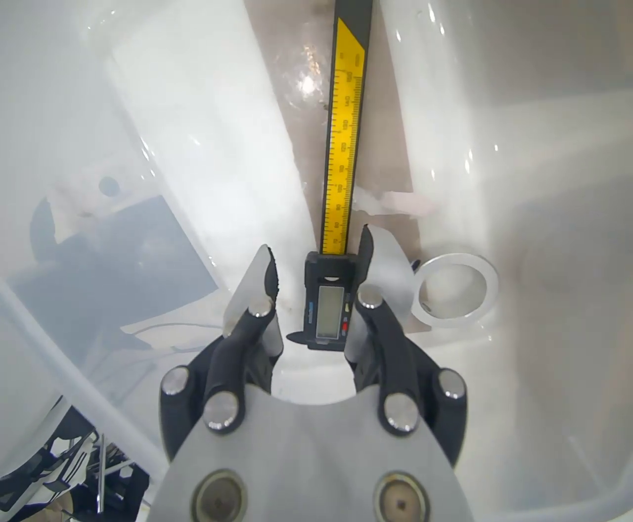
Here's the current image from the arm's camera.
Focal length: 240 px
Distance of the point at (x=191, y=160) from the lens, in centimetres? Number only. 13.6
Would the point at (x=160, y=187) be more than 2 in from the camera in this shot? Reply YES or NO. YES
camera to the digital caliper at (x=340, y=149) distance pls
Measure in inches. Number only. 4.3
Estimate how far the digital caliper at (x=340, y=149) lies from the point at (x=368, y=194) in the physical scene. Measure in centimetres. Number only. 3.1
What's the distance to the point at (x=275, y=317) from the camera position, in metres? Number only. 0.086
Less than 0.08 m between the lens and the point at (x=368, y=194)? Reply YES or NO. NO
